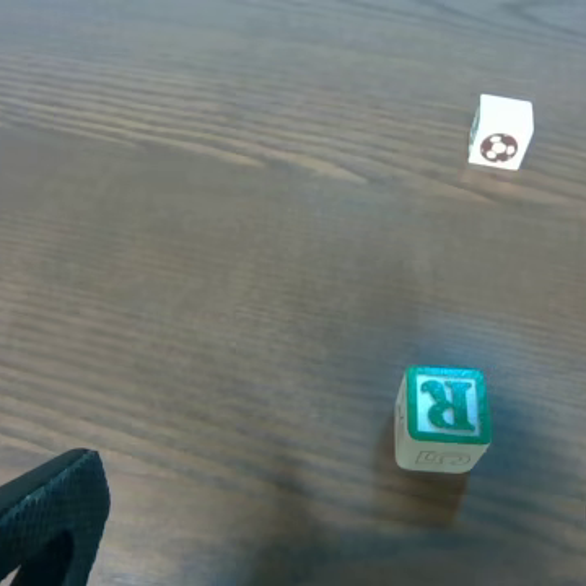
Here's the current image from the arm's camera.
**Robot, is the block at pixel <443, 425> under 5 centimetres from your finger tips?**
no

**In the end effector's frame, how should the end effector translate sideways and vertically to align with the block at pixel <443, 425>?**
right: 3.6 centimetres and down: 5.2 centimetres

